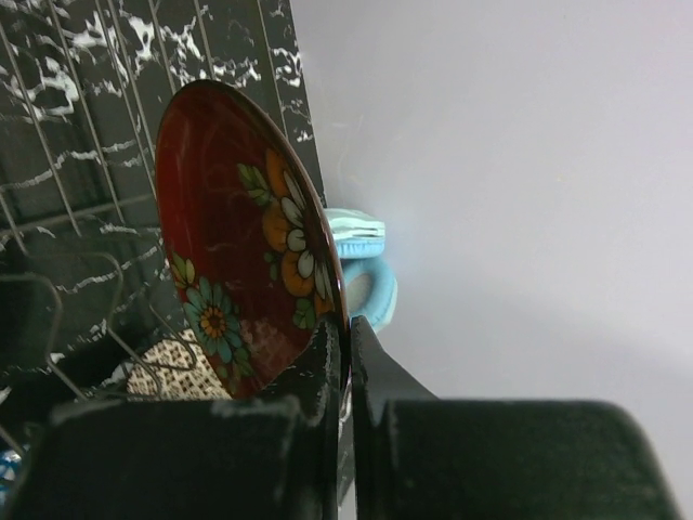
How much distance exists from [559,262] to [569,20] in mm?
248

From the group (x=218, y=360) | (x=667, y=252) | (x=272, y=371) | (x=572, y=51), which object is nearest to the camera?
(x=272, y=371)

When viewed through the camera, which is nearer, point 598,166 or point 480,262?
point 598,166

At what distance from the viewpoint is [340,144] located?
0.55 metres

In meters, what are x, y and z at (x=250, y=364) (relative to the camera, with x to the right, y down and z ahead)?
(-0.048, 0.048, 0.202)

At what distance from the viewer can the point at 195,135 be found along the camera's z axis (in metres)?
0.18

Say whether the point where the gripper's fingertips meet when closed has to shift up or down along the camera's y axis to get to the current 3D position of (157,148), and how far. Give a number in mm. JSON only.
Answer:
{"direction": "up", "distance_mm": 73}

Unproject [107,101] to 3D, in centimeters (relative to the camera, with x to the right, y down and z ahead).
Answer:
(-16.7, -11.2, 28.8)

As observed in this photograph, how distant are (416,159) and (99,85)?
13.30 inches

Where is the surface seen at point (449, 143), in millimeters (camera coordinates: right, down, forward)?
(114, -139, 488)

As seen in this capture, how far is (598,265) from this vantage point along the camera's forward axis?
46.9 cm

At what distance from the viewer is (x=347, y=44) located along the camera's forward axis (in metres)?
0.50

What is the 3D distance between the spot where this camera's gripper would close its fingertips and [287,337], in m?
0.04

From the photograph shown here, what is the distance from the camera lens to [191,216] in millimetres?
201

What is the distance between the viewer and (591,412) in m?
0.03

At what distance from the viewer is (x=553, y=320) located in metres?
0.51

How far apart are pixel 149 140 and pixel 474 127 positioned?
1.091 feet

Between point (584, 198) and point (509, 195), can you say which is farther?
point (509, 195)

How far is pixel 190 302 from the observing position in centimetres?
22.1

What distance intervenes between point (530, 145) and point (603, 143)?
7.0 cm

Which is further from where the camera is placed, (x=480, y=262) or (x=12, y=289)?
(x=480, y=262)

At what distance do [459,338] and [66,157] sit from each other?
1.581 feet

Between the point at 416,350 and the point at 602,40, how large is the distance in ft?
1.39

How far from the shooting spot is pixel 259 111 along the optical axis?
14.2 centimetres

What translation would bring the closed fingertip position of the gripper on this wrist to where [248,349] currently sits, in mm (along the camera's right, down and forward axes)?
(-47, 21, 52)

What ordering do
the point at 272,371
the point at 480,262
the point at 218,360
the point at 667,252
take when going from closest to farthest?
the point at 272,371 < the point at 218,360 < the point at 667,252 < the point at 480,262

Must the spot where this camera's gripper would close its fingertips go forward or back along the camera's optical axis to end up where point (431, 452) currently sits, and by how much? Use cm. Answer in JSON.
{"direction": "back", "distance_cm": 11.9}
